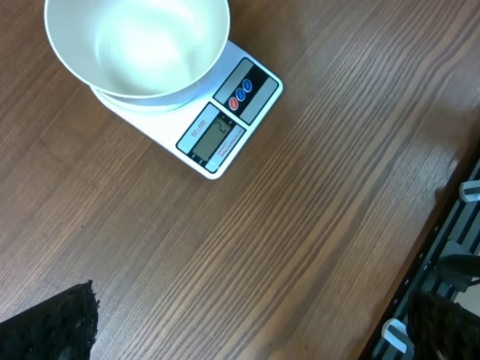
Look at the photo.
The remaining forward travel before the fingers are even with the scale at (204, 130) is 30 cm.
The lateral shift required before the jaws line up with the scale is 6 cm left.
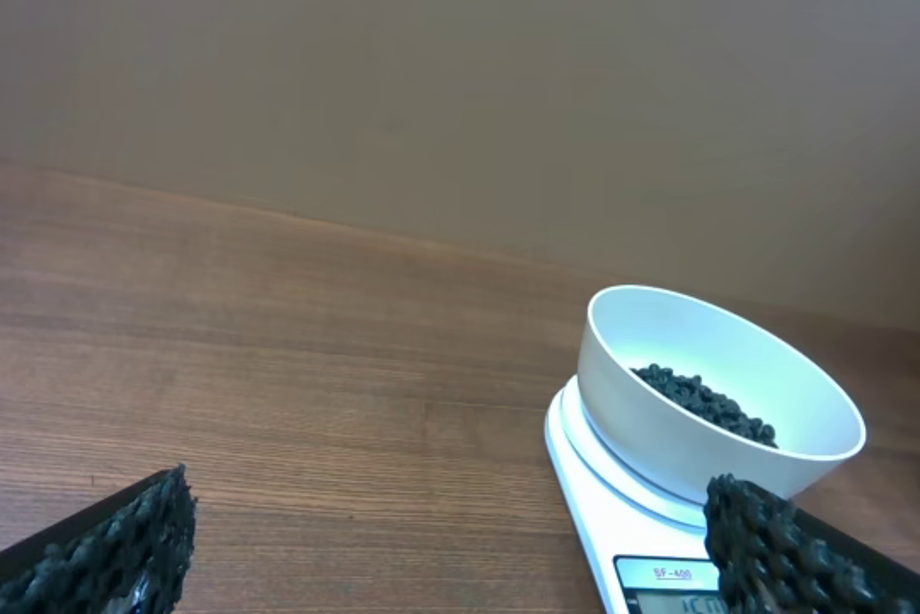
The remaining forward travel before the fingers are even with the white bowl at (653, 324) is 29 cm.
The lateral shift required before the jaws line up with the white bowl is 14 cm right.
